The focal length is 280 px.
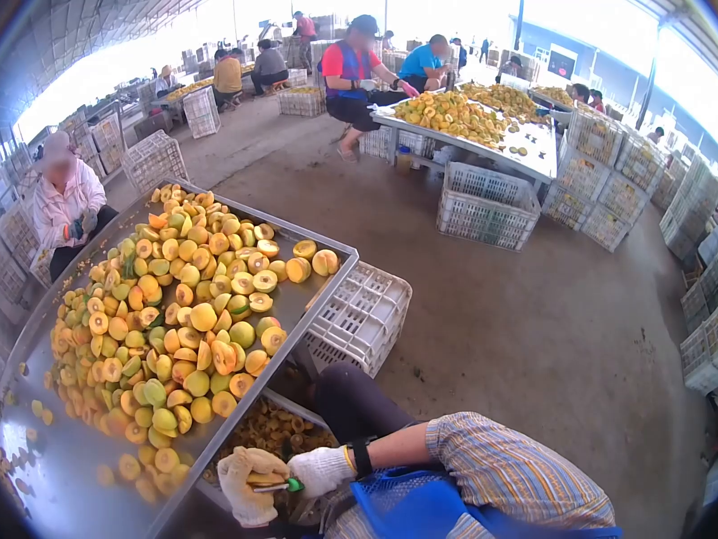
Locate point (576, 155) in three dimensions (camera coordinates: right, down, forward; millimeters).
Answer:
(1347, -703, 1197)

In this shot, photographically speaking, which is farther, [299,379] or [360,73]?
[360,73]

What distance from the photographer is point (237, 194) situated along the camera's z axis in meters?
1.649

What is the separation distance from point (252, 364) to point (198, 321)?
17.0 centimetres

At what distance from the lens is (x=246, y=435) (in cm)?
60.8

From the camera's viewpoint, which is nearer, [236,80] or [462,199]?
[462,199]

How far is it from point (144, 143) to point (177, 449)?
5.698ft

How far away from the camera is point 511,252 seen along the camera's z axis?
4.469ft

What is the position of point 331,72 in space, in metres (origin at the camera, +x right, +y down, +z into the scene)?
(-0.194, -1.378, 1.565)

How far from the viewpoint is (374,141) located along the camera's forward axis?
1.917 m

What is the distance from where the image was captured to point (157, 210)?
0.961 m

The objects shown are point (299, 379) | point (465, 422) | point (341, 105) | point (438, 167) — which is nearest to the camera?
point (465, 422)

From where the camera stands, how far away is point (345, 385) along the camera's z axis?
19.28 inches

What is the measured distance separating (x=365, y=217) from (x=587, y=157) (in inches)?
57.12

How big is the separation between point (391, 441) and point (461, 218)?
3.924 feet

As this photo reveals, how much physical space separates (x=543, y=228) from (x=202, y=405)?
197.8cm

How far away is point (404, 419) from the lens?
1.573 feet

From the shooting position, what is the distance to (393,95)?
6.033ft

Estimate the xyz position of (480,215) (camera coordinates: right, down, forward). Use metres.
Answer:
(0.604, -0.268, 1.257)

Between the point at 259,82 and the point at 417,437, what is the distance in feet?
15.135

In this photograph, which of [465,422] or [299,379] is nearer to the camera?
[465,422]

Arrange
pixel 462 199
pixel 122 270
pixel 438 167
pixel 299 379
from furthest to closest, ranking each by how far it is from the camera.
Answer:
1. pixel 438 167
2. pixel 462 199
3. pixel 299 379
4. pixel 122 270

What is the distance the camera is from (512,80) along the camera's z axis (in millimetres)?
3339
